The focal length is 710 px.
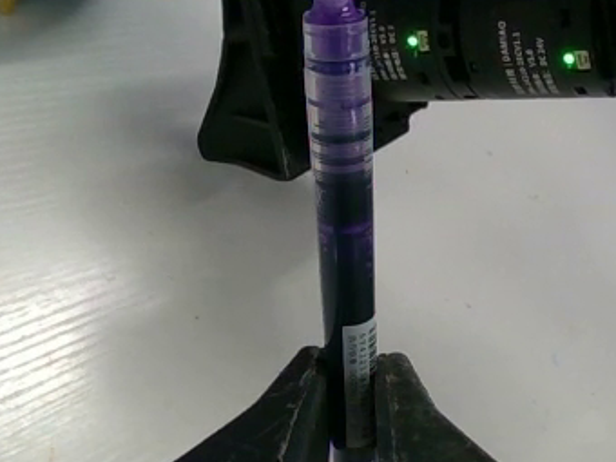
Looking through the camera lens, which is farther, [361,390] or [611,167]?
[611,167]

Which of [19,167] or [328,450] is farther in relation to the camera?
[19,167]

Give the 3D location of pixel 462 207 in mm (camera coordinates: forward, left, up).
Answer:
(439, -97, 15)

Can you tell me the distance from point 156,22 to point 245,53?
12.1cm

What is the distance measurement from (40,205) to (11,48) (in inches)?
3.34

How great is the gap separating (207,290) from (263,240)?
0.044m

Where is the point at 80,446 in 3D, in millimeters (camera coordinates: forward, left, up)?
(268, 84, -81)

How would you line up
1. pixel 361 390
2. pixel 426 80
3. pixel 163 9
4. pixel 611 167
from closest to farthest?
pixel 361 390 → pixel 426 80 → pixel 163 9 → pixel 611 167

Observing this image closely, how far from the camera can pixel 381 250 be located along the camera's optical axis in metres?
0.388

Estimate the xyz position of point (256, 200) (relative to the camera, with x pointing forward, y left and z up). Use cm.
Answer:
(36.8, 2.5, 1.5)

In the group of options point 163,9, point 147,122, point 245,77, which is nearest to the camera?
point 245,77

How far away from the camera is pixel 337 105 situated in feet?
0.347

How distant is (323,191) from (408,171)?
1.071ft

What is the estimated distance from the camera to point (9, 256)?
29.5 centimetres

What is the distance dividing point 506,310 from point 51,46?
0.279 m

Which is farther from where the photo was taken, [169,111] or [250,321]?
[169,111]

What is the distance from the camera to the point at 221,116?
328 mm

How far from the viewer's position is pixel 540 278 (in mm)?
440

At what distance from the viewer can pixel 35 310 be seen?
28.8 cm

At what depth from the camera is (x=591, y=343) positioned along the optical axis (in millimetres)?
430

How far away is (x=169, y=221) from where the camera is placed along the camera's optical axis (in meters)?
0.338

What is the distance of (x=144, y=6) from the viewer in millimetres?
402

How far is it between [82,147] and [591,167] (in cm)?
37.6
